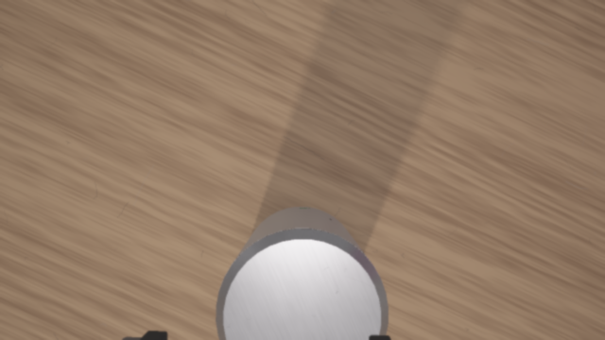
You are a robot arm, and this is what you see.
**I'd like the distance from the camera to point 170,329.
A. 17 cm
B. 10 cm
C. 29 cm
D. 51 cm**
C.

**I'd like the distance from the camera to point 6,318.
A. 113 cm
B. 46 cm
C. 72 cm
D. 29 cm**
D.

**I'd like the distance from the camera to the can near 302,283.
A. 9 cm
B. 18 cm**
B.

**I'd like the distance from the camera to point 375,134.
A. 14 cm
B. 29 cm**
B.

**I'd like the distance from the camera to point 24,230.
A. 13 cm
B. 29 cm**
B.

